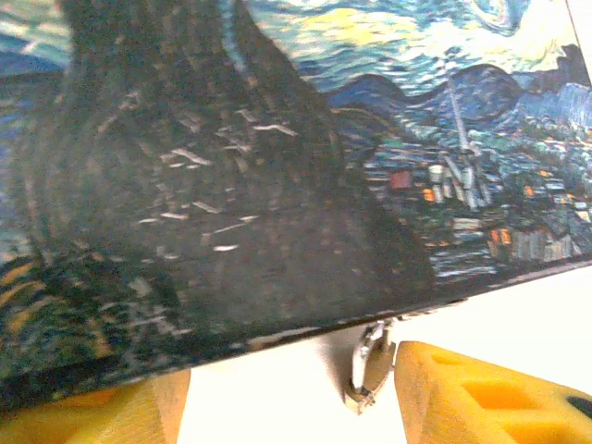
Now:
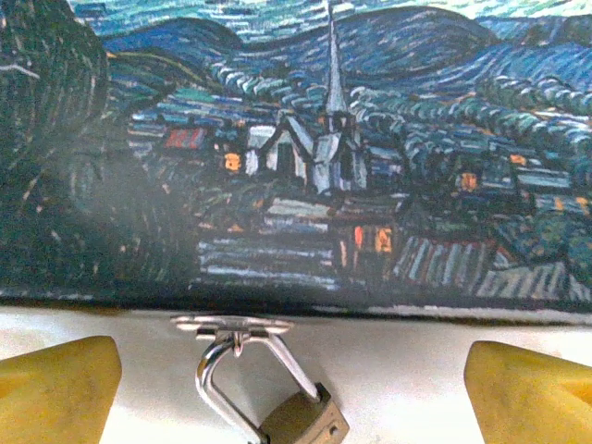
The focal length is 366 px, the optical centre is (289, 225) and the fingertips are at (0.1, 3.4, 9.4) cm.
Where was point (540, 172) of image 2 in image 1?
[553, 180]
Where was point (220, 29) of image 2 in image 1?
[391, 84]
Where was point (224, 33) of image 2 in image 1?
[394, 88]
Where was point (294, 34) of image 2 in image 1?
[431, 88]
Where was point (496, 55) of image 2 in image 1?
[522, 100]
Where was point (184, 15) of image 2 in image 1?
[367, 72]
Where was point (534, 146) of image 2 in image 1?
[548, 164]
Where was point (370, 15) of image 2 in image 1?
[465, 71]
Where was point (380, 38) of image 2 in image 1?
[472, 90]
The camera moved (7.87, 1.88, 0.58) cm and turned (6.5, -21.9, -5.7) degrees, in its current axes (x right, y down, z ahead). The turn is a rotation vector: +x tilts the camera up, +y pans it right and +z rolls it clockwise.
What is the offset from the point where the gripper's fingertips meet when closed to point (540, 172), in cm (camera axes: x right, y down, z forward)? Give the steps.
In image 1: (553, 180)
Lens distortion: small
Corrected for the turn = (553, 180) rotated by (-6.5, 21.9, 5.7) degrees = (868, 259)
Shift in x = 868 − 540 = 328 px
Pixels from centre = 868 − 289 = 579 px
Depth = (focal length × move right − pixels from centre × move ahead) ÷ shift = (366 × 7.87 − 579 × 0.58) ÷ 328 = (2880.42 − 335.82) ÷ 328 = 2544.6 ÷ 328 = 7.8 cm
Right of the camera = (x − centre x) × depth ÷ focal length = (540 − 289) × 7.8 ÷ 366 = 5.3 cm
Down from the camera = (y − centre y) × depth ÷ focal length = (172 − 225) × 7.8 ÷ 366 = -1.1 cm
Offset = (right, down, depth) − fingertips = (5.3, -1.1, 7.8) − (0.1, 3.4, 9.4) = (5.2, -4.5, -1.6) cm
Between the fingers? no
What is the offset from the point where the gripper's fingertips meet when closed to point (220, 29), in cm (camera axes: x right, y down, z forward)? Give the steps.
In image 1: (391, 84)
Lens distortion: small
Corrected for the turn = (391, 84) rotated by (-6.5, 21.9, 5.7) degrees = (576, 126)
Shift in x = 576 − 220 = 356 px
Pixels from centre = 576 − 289 = 287 px
Depth = (focal length × move right − pixels from centre × move ahead) ÷ shift = (366 × 7.87 − 287 × 0.58) ÷ 356 = (2880.42 − 166.46) ÷ 356 = 2713.96 ÷ 356 = 7.6 cm
Right of the camera = (x − centre x) × depth ÷ focal length = (220 − 289) × 7.6 ÷ 366 = -1.4 cm
Down from the camera = (y − centre y) × depth ÷ focal length = (29 − 225) × 7.6 ÷ 366 = -4.1 cm
Offset = (right, down, depth) − fingertips = (-1.4, -4.1, 7.6) − (0.1, 3.4, 9.4) = (-1.5, -7.5, -1.8) cm
Between the fingers? no
